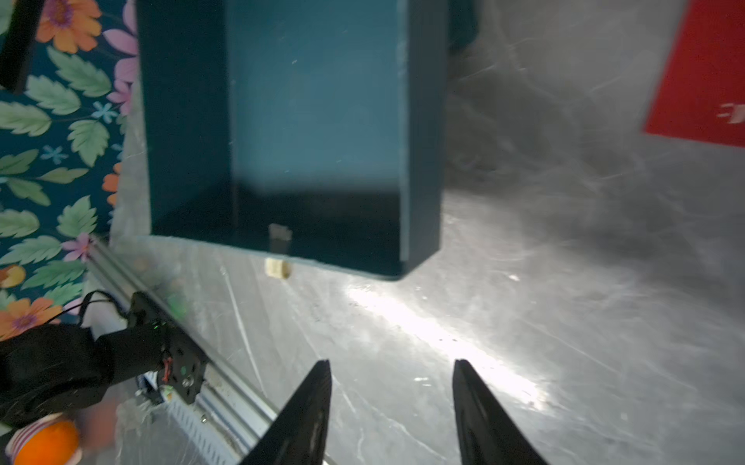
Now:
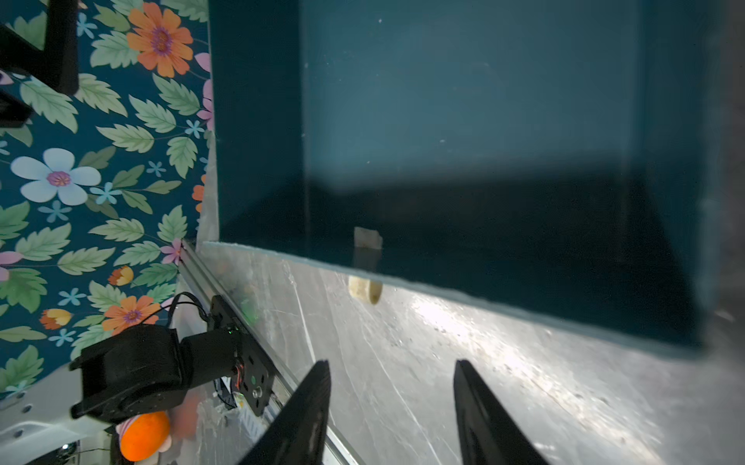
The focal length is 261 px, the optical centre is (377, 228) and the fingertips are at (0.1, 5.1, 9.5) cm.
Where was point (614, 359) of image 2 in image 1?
[460, 312]
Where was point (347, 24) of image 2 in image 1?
[268, 55]
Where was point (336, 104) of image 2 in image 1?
[260, 119]
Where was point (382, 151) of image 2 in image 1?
[299, 163]
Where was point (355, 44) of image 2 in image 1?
[275, 73]
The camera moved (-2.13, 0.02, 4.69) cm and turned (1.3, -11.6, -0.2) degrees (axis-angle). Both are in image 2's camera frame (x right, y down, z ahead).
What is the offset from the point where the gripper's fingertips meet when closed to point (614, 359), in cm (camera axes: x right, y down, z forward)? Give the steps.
Match in image 1: (460, 312)
Lens distortion: small
Without the rotation = (460, 312) rotated by (-1.3, 11.6, 0.2) degrees = (524, 327)
Parallax in x = 524 - 614 = -90 px
Pixels from centre = 524 - 377 = 147 px
Depth = (focal length × move right - pixels from centre × move ahead) / parallax = (261 × (-2.13) - 147 × 4.69) / (-90) = (-555.93 - 689.43) / (-90) = -1245.36 / (-90) = 13.8 cm
Right of the camera ≈ 12.5 cm
Down from the camera ≈ 6.5 cm
From the fingertips = (right, down, depth) - fingertips = (12.5, 6.5, 13.8) - (0.1, 5.1, 9.5) = (12.4, 1.4, 4.3) cm
Is that point where the fingertips would close? no
